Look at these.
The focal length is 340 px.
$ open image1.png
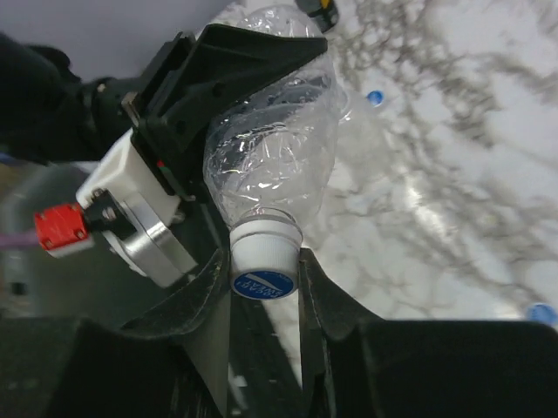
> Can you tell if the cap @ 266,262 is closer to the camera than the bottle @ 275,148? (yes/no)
Yes
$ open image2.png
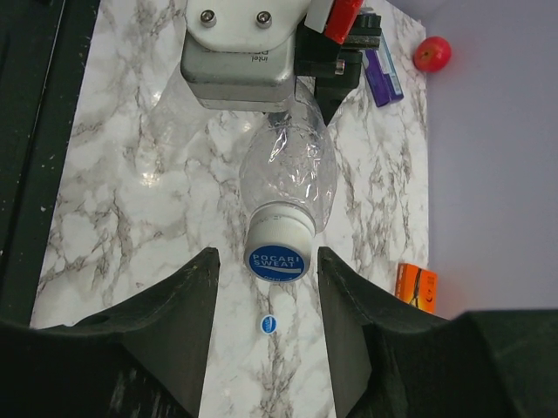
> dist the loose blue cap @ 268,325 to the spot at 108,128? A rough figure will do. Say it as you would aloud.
Thirty-six centimetres
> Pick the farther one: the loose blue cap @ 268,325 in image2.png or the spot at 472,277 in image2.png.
The spot at 472,277 in image2.png
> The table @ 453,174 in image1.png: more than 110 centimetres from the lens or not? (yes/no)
No
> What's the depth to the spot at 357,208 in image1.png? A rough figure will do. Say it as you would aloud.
Forty-nine centimetres
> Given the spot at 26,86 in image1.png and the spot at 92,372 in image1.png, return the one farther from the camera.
The spot at 26,86 in image1.png
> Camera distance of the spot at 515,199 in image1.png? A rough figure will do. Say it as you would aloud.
Forty-one centimetres
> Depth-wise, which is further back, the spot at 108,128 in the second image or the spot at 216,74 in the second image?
The spot at 108,128 in the second image
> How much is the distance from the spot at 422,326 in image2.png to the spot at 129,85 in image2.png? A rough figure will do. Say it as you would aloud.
Fifty-one centimetres
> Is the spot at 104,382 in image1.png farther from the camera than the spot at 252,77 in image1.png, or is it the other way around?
The spot at 252,77 in image1.png
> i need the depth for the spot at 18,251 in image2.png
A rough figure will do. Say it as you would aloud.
Thirty-eight centimetres
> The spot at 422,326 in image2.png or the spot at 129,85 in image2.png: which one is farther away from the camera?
The spot at 129,85 in image2.png
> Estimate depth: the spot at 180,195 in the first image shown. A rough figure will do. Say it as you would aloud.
Twenty-two centimetres
